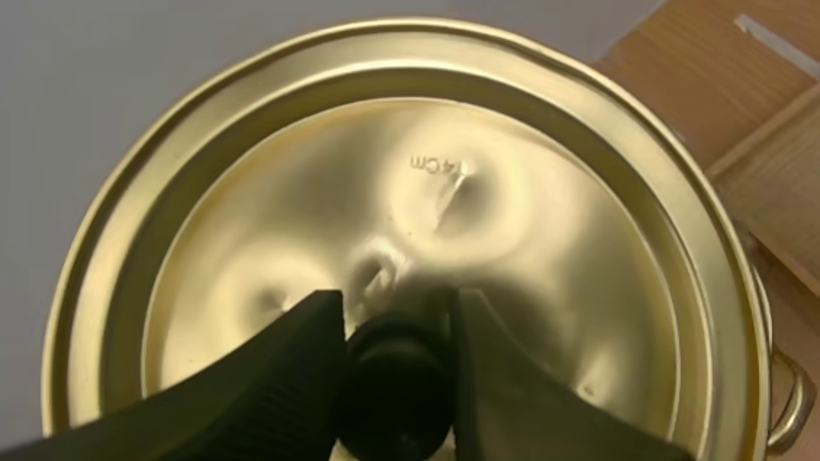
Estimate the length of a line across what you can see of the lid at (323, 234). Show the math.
Real span: about 15.6 cm
Endpoints: (91, 207), (754, 286)
Apparent span = sqrt((754 - 91)^2 + (286 - 207)^2) = 668 px
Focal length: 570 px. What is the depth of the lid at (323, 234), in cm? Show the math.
Depth = focal length * real span / apparent span = 570 * 15.6 / 668 = 13.3 cm
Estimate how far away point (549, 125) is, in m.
0.141
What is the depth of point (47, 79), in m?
0.265
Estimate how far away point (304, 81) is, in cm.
13.8
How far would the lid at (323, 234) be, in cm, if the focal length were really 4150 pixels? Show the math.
Depth = focal length * real span / apparent span = 4150 * 15.6 / 668 = 96.9 cm
